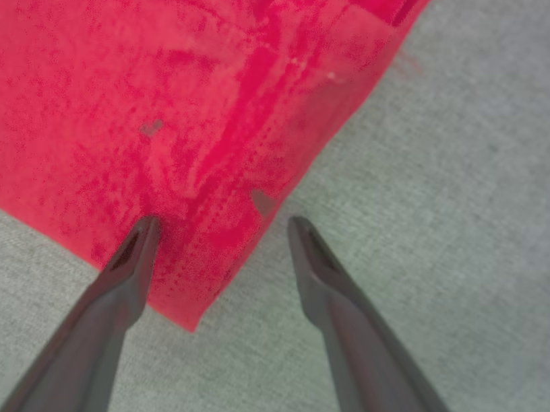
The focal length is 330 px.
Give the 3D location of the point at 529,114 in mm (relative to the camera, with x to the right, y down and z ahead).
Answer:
(77, -28, 112)

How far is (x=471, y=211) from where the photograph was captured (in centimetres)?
11.5

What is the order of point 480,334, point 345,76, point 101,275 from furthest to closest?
1. point 480,334
2. point 345,76
3. point 101,275

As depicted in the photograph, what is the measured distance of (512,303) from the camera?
0.124 metres

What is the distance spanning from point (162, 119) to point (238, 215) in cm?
3.8

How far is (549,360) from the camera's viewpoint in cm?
13.2

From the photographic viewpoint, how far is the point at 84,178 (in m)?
0.096

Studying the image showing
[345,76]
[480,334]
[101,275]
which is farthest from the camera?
[480,334]

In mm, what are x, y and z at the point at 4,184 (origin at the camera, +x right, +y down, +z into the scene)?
(-88, -7, 93)

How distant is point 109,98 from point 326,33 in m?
0.065

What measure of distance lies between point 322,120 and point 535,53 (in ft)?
0.223

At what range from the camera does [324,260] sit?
9.0cm

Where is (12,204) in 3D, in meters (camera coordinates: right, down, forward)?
(-0.086, -0.001, 0.094)

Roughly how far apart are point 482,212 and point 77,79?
13.3cm

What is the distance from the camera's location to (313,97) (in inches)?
3.89

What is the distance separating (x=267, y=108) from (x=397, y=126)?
40 millimetres

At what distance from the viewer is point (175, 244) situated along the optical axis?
10.3 cm

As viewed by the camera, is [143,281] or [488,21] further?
[488,21]

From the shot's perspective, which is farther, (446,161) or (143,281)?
(446,161)

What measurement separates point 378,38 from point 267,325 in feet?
0.313

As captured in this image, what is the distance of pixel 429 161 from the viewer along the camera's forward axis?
0.110 metres

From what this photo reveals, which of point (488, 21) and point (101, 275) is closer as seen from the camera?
point (101, 275)

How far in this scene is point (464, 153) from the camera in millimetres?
111
